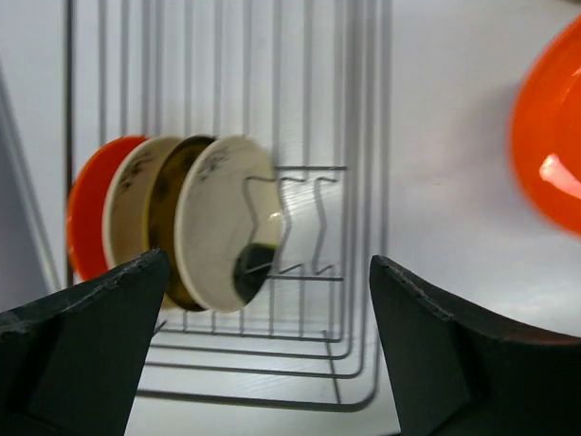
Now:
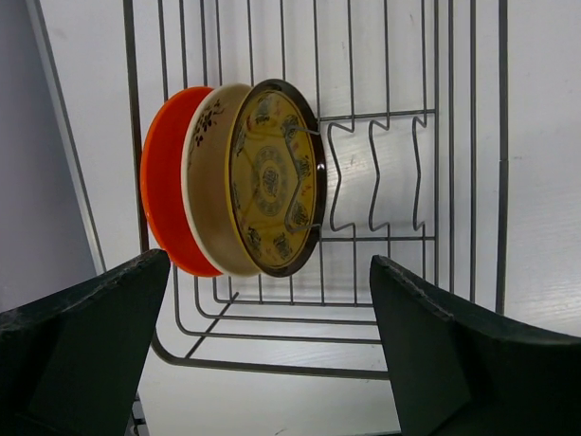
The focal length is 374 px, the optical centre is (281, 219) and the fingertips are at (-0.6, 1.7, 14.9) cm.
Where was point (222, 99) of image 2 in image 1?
[153, 150]
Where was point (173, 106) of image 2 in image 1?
[106, 153]
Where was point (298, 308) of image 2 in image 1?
[246, 340]
